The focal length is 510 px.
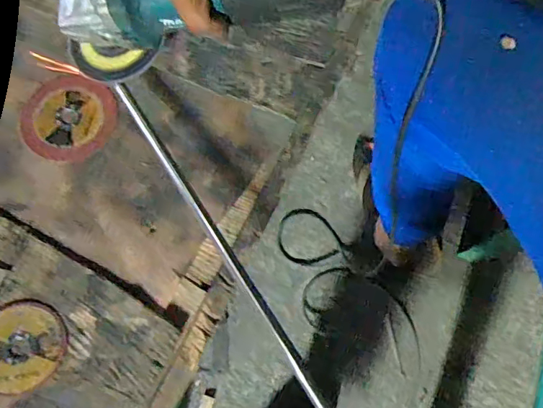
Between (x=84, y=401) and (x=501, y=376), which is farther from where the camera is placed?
(x=501, y=376)

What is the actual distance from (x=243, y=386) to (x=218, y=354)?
0.063m

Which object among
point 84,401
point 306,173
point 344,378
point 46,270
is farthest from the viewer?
point 306,173

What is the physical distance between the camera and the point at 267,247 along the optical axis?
846 millimetres

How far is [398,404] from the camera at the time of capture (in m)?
0.776

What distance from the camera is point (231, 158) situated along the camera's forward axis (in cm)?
48.7

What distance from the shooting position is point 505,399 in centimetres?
77.5

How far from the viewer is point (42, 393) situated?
39.9cm

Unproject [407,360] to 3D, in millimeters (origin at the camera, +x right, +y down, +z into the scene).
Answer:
(215, 247, 803)

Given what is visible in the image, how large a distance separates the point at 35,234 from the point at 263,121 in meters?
0.232

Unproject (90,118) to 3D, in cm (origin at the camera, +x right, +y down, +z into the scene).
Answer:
(-17.6, -8.3, 49.5)

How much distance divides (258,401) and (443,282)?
1.148ft

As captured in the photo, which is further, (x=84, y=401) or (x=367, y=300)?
(x=367, y=300)

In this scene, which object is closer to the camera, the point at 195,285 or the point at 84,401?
the point at 84,401

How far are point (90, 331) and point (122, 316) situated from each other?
0.027 metres

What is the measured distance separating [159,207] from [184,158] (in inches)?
2.15

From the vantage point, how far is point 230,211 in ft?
1.553

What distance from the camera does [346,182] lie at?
0.881m

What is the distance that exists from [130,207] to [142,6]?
17.3 cm

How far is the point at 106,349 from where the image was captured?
0.417 metres

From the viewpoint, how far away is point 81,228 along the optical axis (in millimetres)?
458

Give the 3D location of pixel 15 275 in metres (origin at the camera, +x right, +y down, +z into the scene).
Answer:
(-0.219, 0.061, 0.436)

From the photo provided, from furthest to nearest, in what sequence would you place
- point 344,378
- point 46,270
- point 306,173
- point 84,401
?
point 306,173 > point 344,378 > point 46,270 > point 84,401
